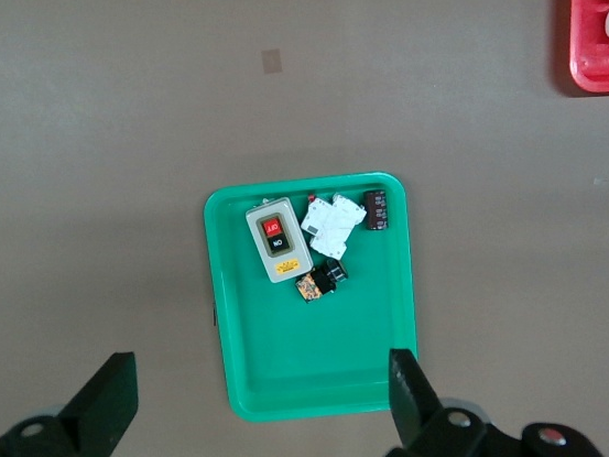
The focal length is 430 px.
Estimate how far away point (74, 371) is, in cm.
61.8
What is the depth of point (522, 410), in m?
0.620
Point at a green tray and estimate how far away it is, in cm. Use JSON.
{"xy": [300, 358], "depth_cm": 60.9}
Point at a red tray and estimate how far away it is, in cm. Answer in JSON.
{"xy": [605, 65], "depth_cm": 55.6}
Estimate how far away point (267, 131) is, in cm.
56.9
